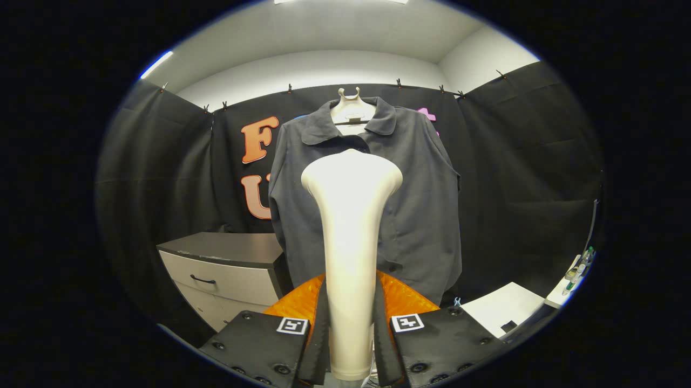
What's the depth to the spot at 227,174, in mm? 1044 mm
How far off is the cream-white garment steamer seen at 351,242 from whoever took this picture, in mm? 118 mm
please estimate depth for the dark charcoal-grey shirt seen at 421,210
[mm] 380 mm
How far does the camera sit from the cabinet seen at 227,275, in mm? 351 mm
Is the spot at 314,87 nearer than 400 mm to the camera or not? no
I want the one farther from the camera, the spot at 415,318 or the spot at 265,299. the spot at 265,299
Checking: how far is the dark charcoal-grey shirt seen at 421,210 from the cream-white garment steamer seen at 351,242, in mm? 309 mm
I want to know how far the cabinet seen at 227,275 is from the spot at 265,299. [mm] 130 mm
